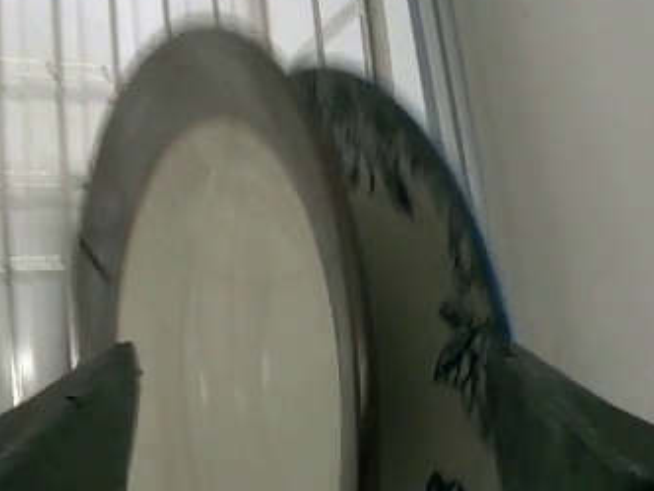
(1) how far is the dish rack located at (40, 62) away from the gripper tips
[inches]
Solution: about 11.7 in
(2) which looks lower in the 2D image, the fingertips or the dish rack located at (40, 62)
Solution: the fingertips
